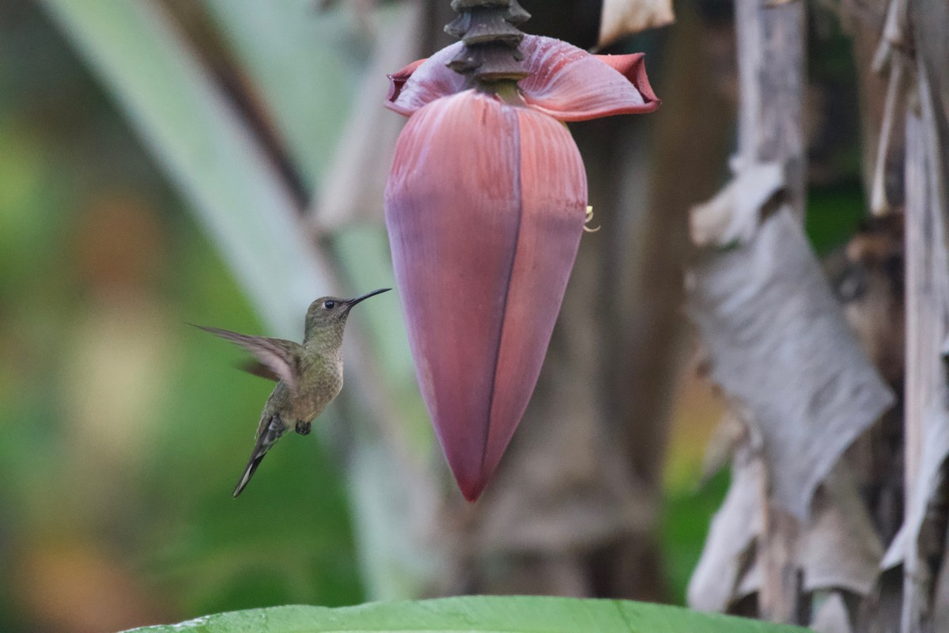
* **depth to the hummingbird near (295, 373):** 81.1 centimeters
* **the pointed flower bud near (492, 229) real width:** 7.8 centimeters
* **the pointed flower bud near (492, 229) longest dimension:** 18.4 centimeters
